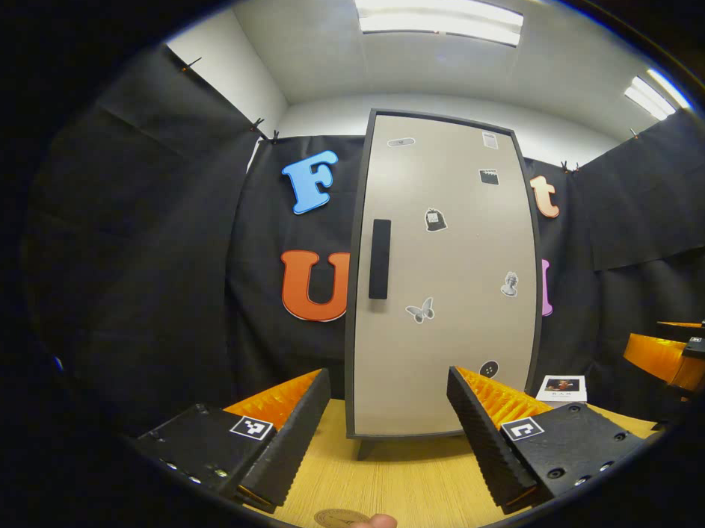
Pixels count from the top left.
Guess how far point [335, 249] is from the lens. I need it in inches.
approximately 36.5 in

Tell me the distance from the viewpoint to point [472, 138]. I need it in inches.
approximately 17.6 in

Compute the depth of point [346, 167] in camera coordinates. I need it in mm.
approximately 1032 mm

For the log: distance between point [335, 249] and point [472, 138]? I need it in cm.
approximately 65.5 cm

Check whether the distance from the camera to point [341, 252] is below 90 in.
yes

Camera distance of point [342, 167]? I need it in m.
approximately 1.036 m

